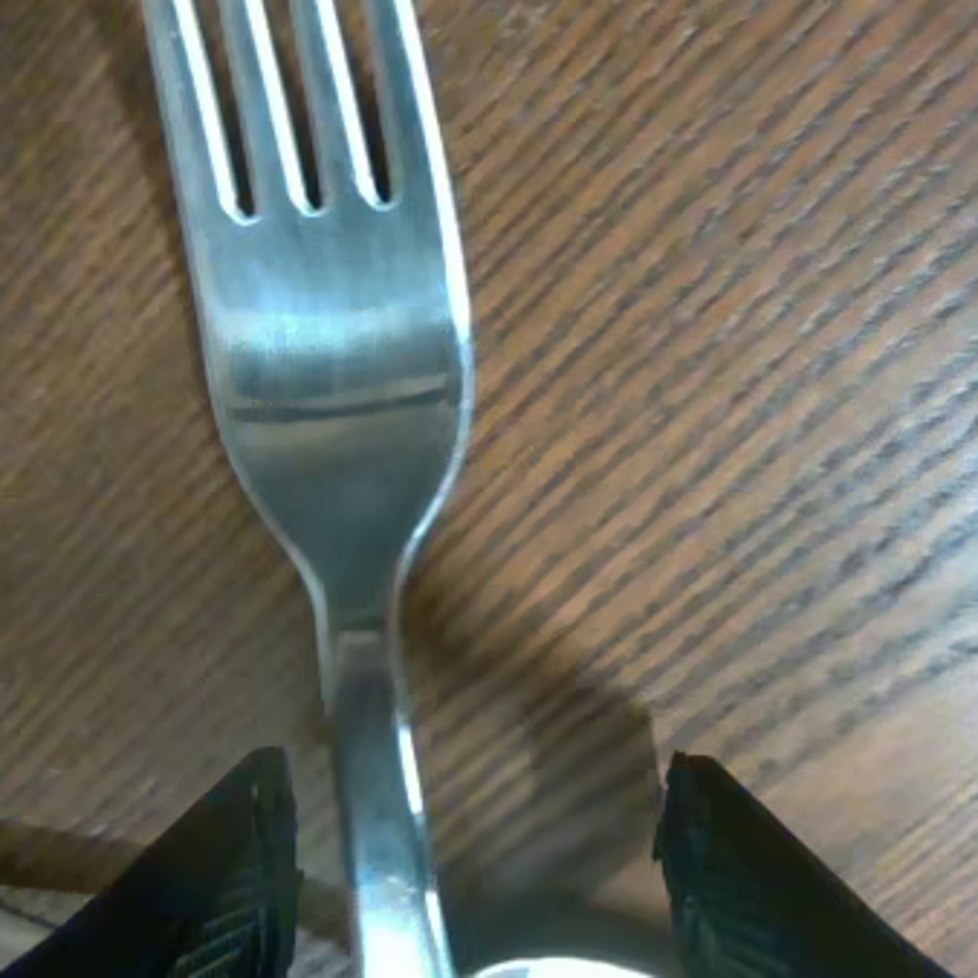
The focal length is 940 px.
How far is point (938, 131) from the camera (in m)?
0.091
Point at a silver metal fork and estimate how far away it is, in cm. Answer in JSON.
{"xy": [328, 313], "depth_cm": 9.4}
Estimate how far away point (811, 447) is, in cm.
9.7
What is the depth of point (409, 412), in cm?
9.5
